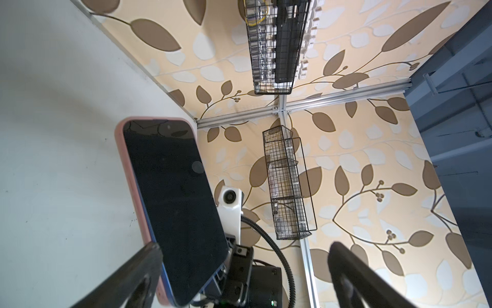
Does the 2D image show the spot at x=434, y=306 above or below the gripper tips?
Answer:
below
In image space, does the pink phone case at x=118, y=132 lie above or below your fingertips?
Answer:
above
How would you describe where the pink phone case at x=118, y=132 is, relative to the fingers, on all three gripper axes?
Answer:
9.7 cm left, 4.2 cm up, 6.7 cm forward
